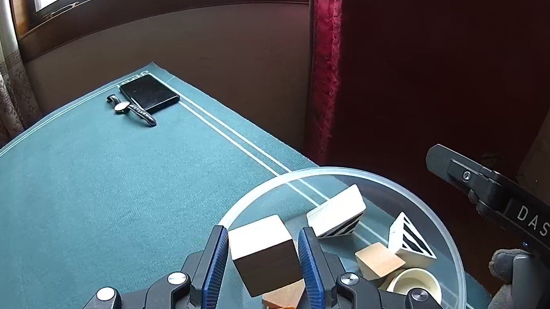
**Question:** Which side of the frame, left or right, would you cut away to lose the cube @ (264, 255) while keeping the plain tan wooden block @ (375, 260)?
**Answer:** left

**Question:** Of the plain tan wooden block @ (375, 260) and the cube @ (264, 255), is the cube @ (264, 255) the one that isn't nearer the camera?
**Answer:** no

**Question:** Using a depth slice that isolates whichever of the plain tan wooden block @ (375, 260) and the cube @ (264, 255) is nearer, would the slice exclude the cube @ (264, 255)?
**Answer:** no

